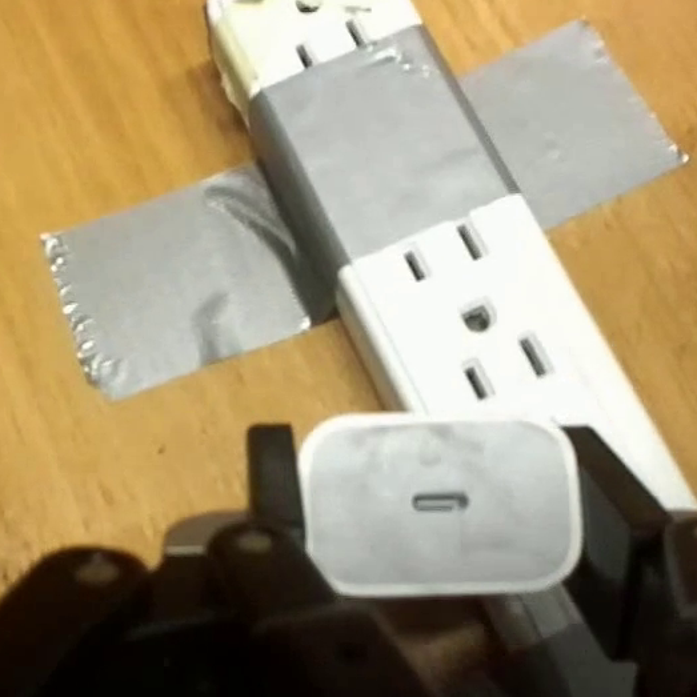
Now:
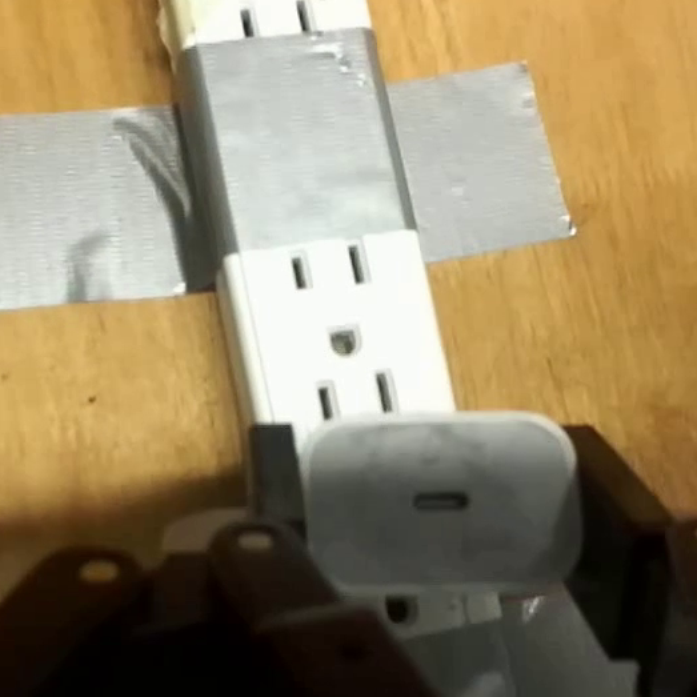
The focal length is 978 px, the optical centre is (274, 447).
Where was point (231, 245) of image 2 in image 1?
[341, 259]
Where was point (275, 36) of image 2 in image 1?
[332, 59]
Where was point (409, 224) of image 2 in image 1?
[512, 189]
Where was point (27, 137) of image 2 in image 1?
[131, 229]
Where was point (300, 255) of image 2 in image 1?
[411, 248]
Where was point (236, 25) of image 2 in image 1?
[294, 61]
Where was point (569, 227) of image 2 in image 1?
[679, 156]
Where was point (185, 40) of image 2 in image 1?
[251, 89]
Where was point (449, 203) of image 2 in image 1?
[548, 168]
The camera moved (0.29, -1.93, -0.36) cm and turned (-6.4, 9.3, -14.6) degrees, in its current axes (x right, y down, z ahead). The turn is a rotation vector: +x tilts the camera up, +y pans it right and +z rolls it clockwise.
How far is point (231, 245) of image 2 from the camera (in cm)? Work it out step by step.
In image 1: (341, 259)
Lens distortion: small
With the camera's turn undone = (341, 259) rotated by (6.4, -9.3, 14.6) degrees = (244, 148)
Shift in y = 148 - 245 = -97 px
Pixels from centre = 148 - 447 = -299 px
Depth = (focal length * move down - pixels from centre * move ahead) / shift = (978 * (-1.93) - (-299) * (-0.36)) / (-97) = (-1887.54 - 107.64) / (-97) = -1995.18 / (-97) = 20.6 cm
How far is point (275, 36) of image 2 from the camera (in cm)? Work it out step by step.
In image 1: (332, 59)
Lens distortion: small
With the camera's turn undone = (332, 59) rotated by (6.4, -9.3, 14.6) degrees = (288, -62)
Shift in y = -62 - 36 = -98 px
Pixels from centre = -62 - 447 = -509 px
Depth = (focal length * move down - pixels from centre * move ahead) / shift = (978 * (-1.93) - (-509) * (-0.36)) / (-98) = (-1887.54 - 183.24) / (-98) = -2070.78 / (-98) = 21.1 cm
